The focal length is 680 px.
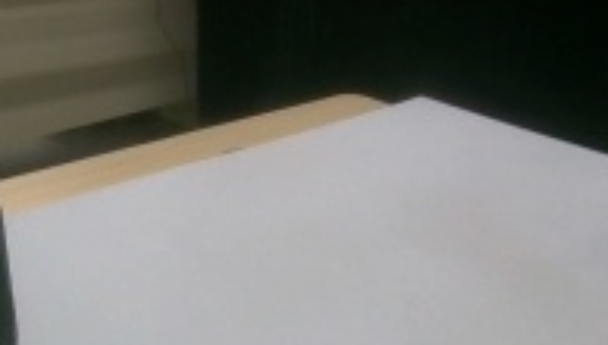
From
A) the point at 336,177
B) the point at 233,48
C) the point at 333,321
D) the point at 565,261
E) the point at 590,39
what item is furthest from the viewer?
the point at 233,48

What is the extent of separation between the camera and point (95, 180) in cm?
56.7

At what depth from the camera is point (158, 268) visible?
0.417m

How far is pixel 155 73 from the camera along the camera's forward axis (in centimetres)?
189.4

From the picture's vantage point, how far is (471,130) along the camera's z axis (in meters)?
0.688

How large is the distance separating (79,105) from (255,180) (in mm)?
1321

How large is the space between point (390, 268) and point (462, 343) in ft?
0.254

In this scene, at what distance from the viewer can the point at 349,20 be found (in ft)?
5.169

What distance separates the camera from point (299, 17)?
1.656 m

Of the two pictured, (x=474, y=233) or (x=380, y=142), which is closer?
(x=474, y=233)

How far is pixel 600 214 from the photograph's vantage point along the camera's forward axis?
0.542m

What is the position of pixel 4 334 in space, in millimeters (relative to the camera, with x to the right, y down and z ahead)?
(-40, 22, 88)

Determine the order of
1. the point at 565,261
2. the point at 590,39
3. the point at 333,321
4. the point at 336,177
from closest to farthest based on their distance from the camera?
the point at 333,321 → the point at 565,261 → the point at 336,177 → the point at 590,39

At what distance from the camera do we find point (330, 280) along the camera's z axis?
42.3 centimetres

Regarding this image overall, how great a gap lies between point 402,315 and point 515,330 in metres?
0.064

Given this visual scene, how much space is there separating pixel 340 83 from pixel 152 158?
3.501ft

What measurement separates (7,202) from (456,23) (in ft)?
3.305

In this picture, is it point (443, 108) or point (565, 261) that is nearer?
point (565, 261)

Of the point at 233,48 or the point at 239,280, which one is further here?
the point at 233,48

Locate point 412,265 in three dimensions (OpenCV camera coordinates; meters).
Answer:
(0.070, 0.061, 0.450)

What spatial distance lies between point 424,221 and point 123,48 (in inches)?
56.82

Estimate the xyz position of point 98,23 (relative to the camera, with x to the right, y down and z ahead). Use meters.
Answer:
(-0.519, -0.375, 1.690)

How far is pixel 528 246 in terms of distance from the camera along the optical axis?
48.5 centimetres
